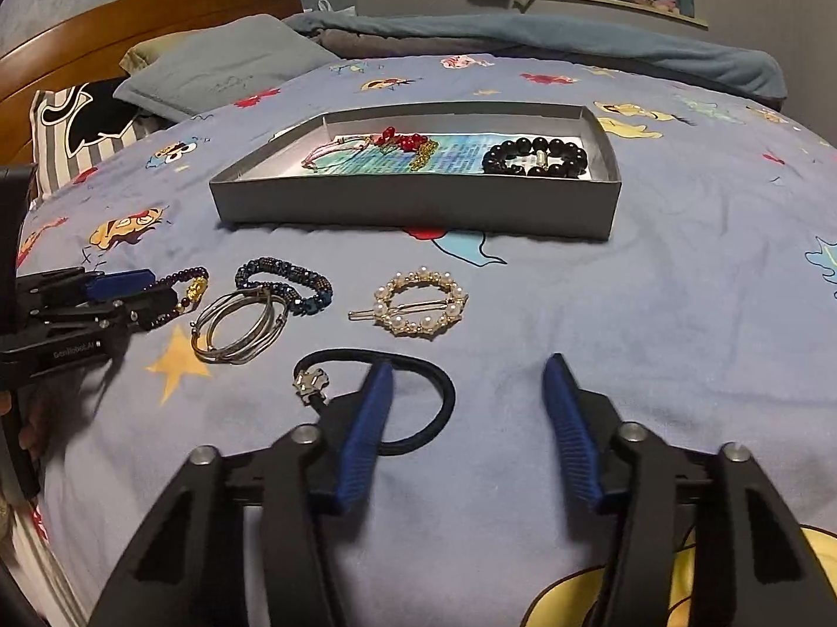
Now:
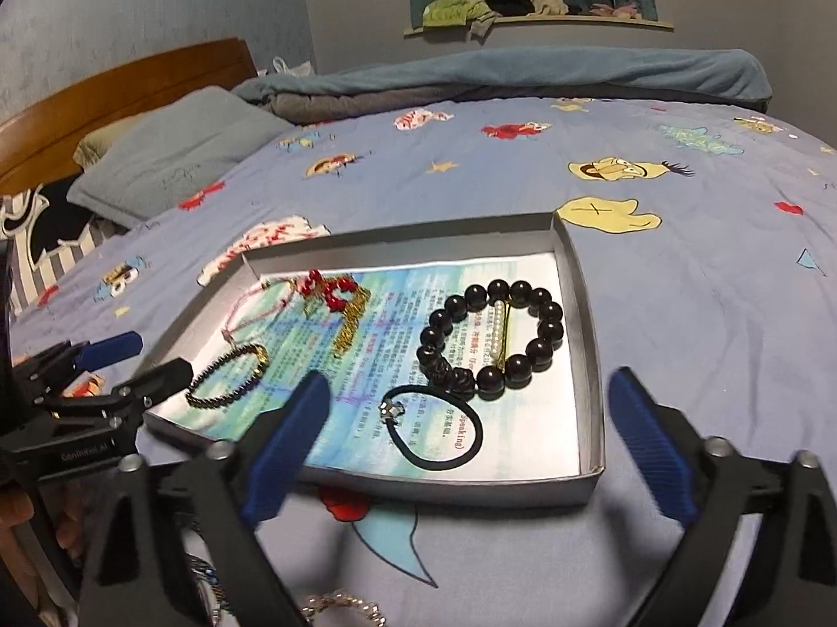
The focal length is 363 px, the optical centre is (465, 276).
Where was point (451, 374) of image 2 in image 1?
[509, 169]
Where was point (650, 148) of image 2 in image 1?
[664, 105]
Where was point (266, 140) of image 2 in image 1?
[315, 66]
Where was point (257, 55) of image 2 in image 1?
out of view
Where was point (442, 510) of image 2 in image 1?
[504, 232]
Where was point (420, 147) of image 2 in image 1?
[465, 80]
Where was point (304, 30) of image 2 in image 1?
out of view
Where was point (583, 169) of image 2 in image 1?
[605, 106]
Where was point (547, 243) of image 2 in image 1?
[576, 130]
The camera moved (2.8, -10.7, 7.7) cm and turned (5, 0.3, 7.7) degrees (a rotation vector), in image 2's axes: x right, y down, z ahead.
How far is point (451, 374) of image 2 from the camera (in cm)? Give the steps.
In image 1: (509, 169)
Lens distortion: small
Corrected for the turn = (509, 169) rotated by (-5, -0.3, -7.7) degrees = (494, 198)
Parallax in y = 198 − 374 = -176 px
Pixels from centre = 198 − 276 = -78 px
Depth = (focal length × move down − pixels from centre × move ahead) ÷ parallax = (363 × (-10.7) − (-78) × 7.7) ÷ (-176) = (-3884.1 − (-600.6)) ÷ (-176) = -3283.5 ÷ (-176) = 18.7 cm
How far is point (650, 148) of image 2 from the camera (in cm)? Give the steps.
In image 1: (664, 105)
Lens distortion: too large to triangulate
Depth ≈ 46.9 cm
